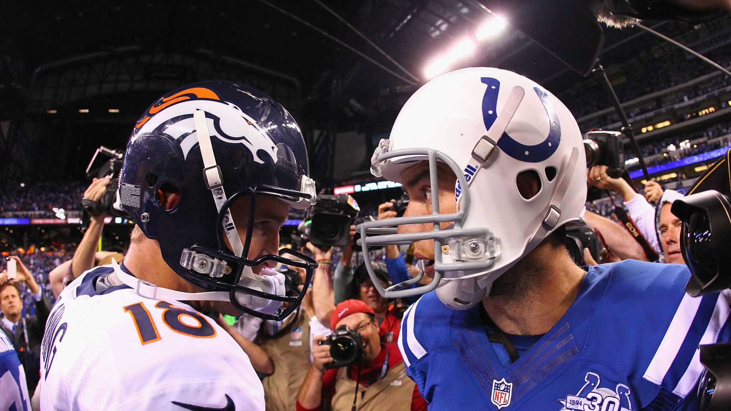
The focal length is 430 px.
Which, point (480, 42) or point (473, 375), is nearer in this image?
point (473, 375)

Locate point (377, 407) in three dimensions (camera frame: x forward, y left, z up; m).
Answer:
(2.60, -0.07, -1.23)

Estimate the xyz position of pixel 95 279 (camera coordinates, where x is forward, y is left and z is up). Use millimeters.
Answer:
(1321, 832, -227)

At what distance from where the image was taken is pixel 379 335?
2.96 m

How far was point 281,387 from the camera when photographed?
3.12 metres

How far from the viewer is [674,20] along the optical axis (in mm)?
1400

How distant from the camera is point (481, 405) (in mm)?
1254

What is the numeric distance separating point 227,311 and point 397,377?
165cm

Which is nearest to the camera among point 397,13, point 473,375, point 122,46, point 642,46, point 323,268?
point 473,375

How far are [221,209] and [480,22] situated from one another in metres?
6.61

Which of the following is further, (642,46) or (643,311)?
(642,46)

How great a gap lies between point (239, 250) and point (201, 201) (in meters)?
0.18

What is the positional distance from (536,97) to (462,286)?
63 centimetres

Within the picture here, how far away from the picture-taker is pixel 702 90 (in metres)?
19.6

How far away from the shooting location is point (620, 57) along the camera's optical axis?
547 inches

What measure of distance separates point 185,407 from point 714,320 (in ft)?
4.04

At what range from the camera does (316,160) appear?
60.5 feet

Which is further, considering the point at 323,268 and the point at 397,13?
the point at 397,13

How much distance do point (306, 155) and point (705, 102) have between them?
24.3 meters

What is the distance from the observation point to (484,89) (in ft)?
4.38

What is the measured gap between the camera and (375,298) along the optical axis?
3.32 m

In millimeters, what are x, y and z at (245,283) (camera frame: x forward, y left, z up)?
(1305, 366, -237)

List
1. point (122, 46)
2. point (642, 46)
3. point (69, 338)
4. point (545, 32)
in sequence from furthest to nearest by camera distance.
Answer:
point (122, 46) → point (642, 46) → point (545, 32) → point (69, 338)
